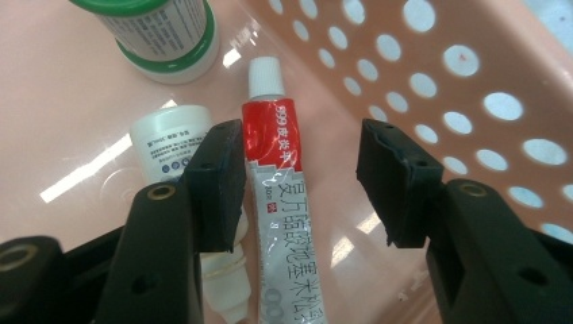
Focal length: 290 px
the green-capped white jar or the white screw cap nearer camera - the green-capped white jar
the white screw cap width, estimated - 0.012 m
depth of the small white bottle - 0.098 m
